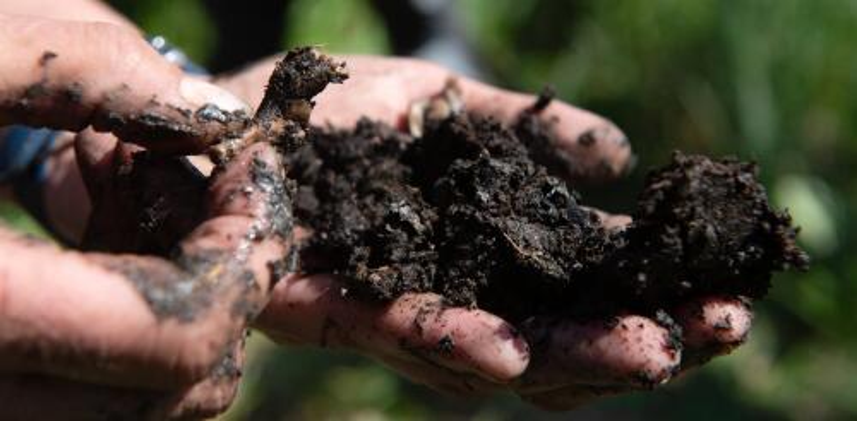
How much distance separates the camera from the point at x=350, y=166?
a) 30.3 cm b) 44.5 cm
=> b
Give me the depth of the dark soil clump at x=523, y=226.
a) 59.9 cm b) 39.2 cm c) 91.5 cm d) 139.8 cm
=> b
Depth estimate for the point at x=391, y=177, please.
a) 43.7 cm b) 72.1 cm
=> a
